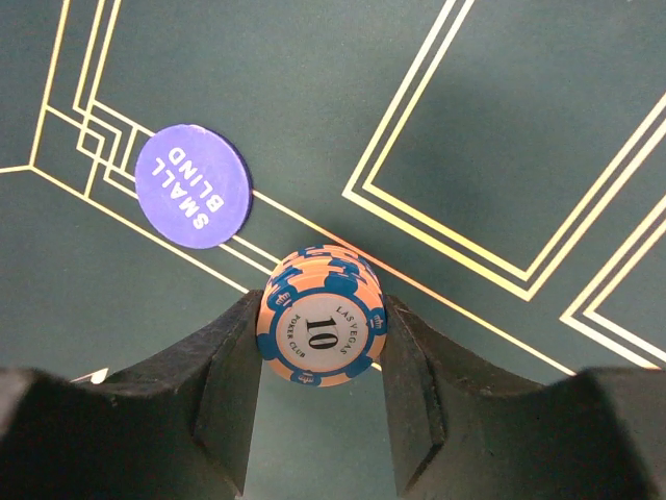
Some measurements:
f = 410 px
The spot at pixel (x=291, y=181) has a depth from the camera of 152 mm.
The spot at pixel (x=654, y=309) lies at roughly 142 mm from the camera.
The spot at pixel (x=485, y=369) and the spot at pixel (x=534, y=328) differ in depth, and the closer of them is the spot at pixel (x=485, y=369).
